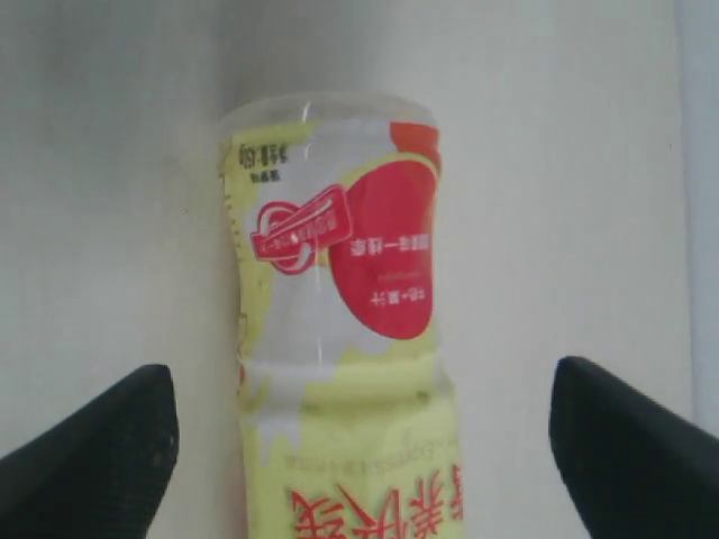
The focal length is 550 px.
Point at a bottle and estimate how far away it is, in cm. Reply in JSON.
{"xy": [342, 337], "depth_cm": 13.6}
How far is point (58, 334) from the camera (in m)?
0.15
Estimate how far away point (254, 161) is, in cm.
14.3
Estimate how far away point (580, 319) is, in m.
0.28
